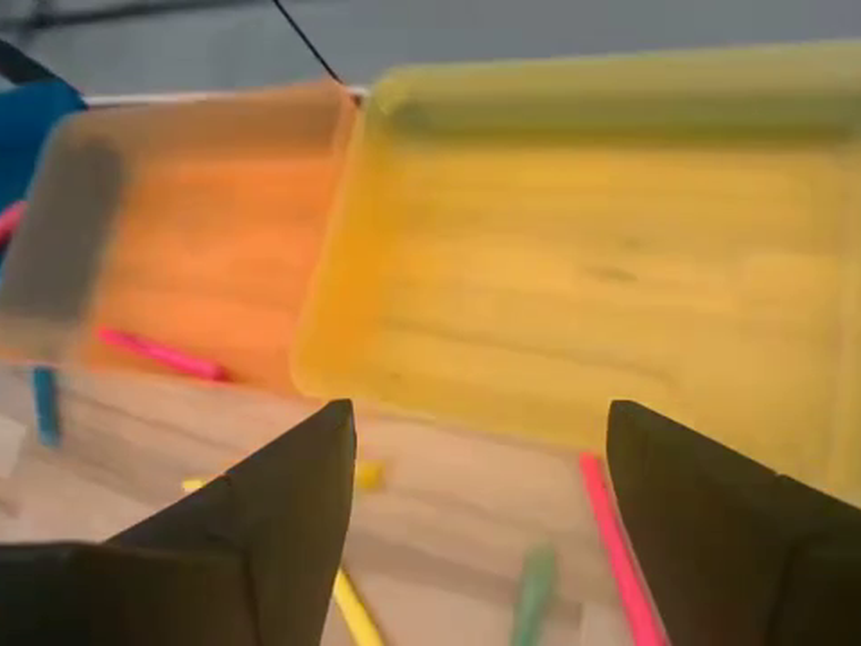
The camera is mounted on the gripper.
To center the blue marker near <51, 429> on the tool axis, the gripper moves 295 mm to the left and 168 mm down.
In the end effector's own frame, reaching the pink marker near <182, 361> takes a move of 181 mm to the left, 106 mm down and 268 mm forward.
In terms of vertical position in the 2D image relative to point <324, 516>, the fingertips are further up.
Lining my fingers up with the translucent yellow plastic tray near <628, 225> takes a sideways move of 99 mm to the right.
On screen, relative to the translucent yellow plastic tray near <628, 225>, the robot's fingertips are lower.
